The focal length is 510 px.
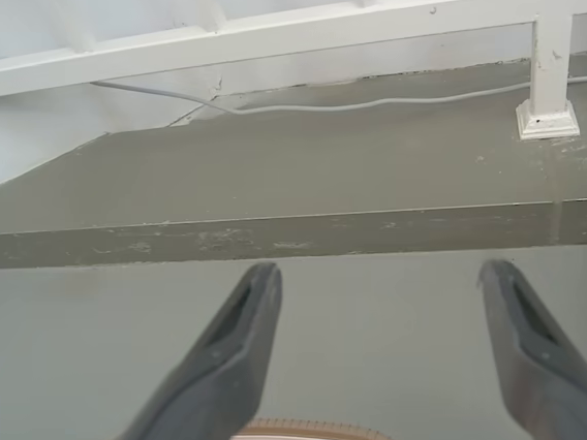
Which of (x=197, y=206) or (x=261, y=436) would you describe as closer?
(x=261, y=436)

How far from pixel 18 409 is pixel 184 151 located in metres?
0.428

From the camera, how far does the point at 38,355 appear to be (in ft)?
2.339

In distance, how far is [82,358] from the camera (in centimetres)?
68.4

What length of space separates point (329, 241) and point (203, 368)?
58.3 cm

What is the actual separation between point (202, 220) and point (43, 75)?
0.310m

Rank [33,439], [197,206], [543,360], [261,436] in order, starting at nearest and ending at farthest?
1. [543,360]
2. [261,436]
3. [33,439]
4. [197,206]

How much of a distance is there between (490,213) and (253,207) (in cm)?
30.5

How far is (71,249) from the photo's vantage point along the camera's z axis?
31.78 inches

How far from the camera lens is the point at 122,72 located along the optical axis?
2.376ft

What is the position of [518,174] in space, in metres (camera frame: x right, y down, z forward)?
(0.270, -0.055, 0.584)

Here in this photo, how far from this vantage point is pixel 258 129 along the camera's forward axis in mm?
838

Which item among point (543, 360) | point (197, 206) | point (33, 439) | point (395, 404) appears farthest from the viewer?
point (197, 206)

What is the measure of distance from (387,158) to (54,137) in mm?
603

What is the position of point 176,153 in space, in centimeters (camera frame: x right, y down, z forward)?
(-18.6, -10.6, 85.6)

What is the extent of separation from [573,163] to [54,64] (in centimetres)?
69.7

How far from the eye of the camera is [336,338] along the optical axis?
581 millimetres

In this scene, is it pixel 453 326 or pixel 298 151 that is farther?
pixel 298 151

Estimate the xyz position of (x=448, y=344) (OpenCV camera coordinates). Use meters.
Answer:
(0.166, 0.135, 0.527)

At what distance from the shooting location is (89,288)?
30.86 inches

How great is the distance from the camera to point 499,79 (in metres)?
0.757

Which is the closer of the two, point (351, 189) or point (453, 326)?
point (453, 326)

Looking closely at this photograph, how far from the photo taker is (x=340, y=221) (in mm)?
635
